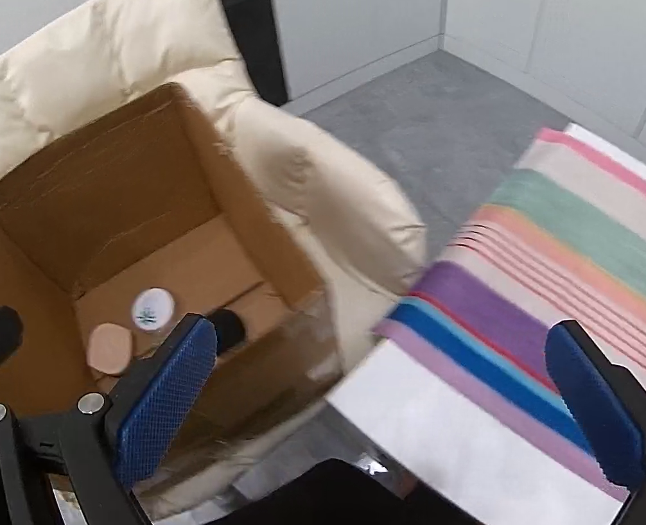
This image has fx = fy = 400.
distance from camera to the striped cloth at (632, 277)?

36.6 centimeters

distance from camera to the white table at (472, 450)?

31.4 centimeters

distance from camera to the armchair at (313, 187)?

45.6 centimeters

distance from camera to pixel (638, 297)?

35.1 centimeters

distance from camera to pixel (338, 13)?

107.9 centimeters

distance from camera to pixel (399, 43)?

131.8 centimeters

